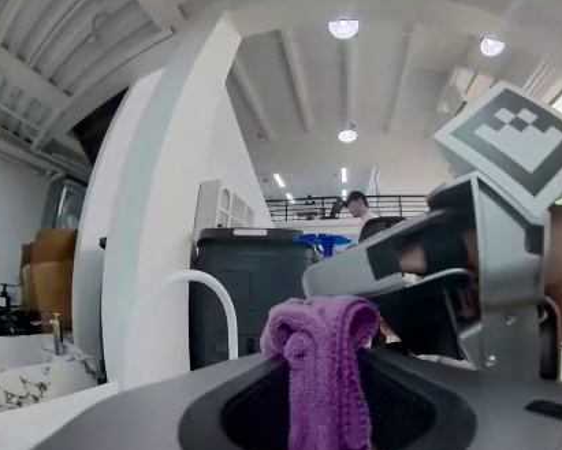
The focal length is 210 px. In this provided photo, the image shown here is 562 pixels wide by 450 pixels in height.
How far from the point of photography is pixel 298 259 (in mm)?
849

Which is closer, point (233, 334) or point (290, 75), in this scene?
point (233, 334)

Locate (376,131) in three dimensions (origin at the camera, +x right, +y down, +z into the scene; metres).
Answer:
(2.917, -3.031, 5.886)

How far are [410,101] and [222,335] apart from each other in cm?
689.4

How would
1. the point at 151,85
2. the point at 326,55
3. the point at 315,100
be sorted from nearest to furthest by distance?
the point at 151,85
the point at 326,55
the point at 315,100

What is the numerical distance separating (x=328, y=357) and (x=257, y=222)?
354.0cm

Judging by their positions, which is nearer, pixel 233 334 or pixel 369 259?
pixel 369 259

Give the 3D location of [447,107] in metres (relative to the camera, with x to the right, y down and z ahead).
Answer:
(4.081, -3.190, 3.936)

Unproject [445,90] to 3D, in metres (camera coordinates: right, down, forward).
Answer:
(3.845, -3.494, 3.719)

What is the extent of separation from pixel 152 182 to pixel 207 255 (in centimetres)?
35.7

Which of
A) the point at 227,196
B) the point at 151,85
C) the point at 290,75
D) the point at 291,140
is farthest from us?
the point at 291,140

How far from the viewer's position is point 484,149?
0.07 m

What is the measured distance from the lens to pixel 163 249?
26.82 inches

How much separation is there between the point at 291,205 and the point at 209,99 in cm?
590.2

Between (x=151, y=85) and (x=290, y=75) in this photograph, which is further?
(x=290, y=75)

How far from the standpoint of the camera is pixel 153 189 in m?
0.66

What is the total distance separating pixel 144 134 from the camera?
739 mm

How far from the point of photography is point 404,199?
5.79 metres

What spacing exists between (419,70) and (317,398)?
6.55 metres

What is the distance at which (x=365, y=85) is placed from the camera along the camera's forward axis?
488.6 centimetres

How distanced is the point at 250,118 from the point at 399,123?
180.12 inches

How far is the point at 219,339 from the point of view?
753mm

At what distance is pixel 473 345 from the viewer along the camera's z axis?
62 millimetres
